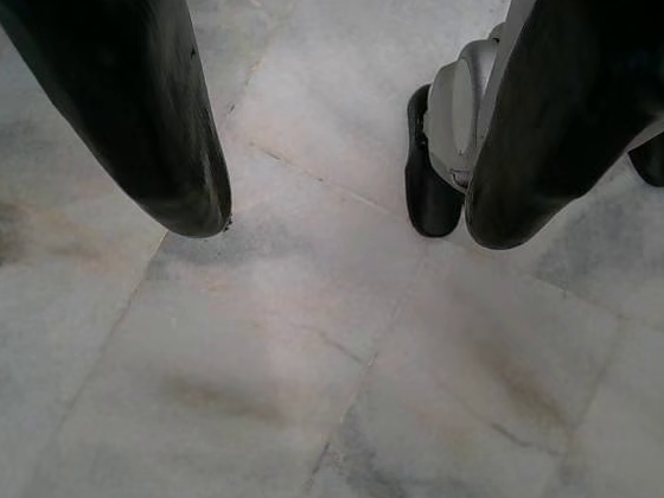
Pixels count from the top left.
Q: is the point at 126,374 closer than 40 centimetres to the camera
(1) Yes
(2) No
A: (2) No
Q: Depth reading at the point at 366,229?
(1) 29.7 centimetres
(2) 61.7 centimetres
A: (2) 61.7 centimetres
Q: Looking at this photo, what's the depth of the point at 120,374?
(1) 128.6 centimetres
(2) 61.6 centimetres
A: (2) 61.6 centimetres
Q: From this vantage point, how far off is the point at 133,299?
(1) 163.7 centimetres
(2) 62.4 centimetres
(3) 101.1 centimetres
A: (2) 62.4 centimetres
Q: What's the depth of the point at 317,88 in this frame?
(1) 36.5 centimetres
(2) 63.1 centimetres
A: (2) 63.1 centimetres
